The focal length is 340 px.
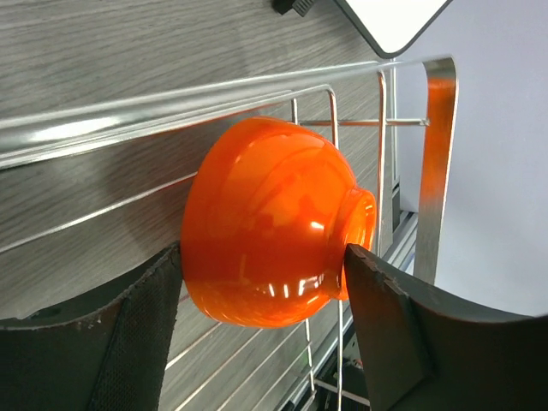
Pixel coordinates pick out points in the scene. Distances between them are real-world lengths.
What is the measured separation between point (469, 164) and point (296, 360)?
34.5 cm

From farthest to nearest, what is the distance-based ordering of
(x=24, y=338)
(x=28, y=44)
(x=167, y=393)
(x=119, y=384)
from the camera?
(x=167, y=393) → (x=28, y=44) → (x=119, y=384) → (x=24, y=338)

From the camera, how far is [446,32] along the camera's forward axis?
39.0 cm

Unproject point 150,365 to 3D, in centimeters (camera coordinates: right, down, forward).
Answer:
(-3.9, 4.9, 10.3)

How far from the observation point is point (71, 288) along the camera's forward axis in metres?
0.151

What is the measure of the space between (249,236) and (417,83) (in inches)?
15.33

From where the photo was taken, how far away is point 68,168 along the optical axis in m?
0.140

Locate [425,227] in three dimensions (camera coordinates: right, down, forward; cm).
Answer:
(8.9, 1.2, 19.8)

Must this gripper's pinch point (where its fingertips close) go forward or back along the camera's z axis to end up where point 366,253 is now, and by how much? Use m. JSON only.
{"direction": "back", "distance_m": 0.021}

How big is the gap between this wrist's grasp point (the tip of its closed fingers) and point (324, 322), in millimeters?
242

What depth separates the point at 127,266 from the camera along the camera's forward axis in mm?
170

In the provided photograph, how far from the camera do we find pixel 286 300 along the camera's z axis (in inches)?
5.32

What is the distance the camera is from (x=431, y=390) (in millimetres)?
75

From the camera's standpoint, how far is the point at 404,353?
8.7 cm

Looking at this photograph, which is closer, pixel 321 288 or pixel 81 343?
pixel 81 343

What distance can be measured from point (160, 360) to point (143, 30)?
14.1 centimetres

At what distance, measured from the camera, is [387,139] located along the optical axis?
0.395 m

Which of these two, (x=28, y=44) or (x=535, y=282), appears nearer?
(x=28, y=44)

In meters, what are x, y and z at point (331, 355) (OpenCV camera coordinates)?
(0.065, 0.168, 0.379)

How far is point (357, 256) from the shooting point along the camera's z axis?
0.128 meters

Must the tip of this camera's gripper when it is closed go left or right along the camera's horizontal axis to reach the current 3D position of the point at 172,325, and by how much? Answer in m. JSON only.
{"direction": "left", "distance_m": 0.036}

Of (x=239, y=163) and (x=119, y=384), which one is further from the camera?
(x=239, y=163)

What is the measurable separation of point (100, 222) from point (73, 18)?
0.085m

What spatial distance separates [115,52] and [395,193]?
17.43 inches

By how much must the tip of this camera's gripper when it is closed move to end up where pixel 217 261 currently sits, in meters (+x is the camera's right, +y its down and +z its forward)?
(-0.019, 0.003, -0.017)

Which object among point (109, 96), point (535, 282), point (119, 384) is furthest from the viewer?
point (535, 282)
